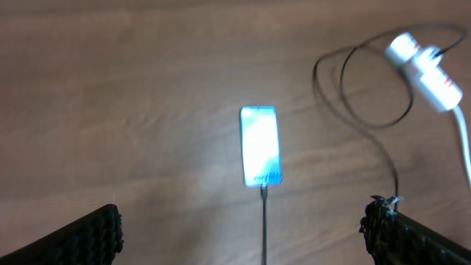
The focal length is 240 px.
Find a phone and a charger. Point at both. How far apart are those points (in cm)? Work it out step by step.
Phone: pixel (261, 146), depth ≈ 48.6 cm
Charger: pixel (264, 221), depth ≈ 46.0 cm
Offset across the image ≈ 14.5 cm
Depth offset = 48.6 − 46.0 = 2.6 cm
Total distance = √(offset across the image² + depth offset²) = √(14.5² + 2.6²) = 14.7 cm
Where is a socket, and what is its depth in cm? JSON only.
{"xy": [430, 70], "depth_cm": 55.7}
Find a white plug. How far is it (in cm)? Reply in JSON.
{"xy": [404, 46], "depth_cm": 56.1}
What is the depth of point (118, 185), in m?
0.44
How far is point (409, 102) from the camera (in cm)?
56.3
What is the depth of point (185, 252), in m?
0.43
